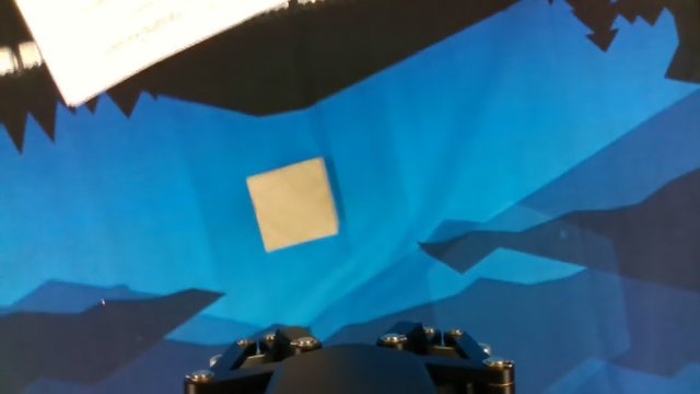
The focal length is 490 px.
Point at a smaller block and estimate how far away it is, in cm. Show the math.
Pixel: (290, 190)
Endpoints: (256, 214), (331, 195)
Apparent size = sqrt((331 - 256)**2 + (214 - 195)**2) = 77 px
Physical size ~ 6.0 cm
Depth = focal length * physical size / apparent size = 490 * 6.0 / 77 = 38.2 cm
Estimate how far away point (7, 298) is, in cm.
44.3
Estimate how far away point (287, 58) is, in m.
0.421
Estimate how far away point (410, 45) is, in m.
0.421
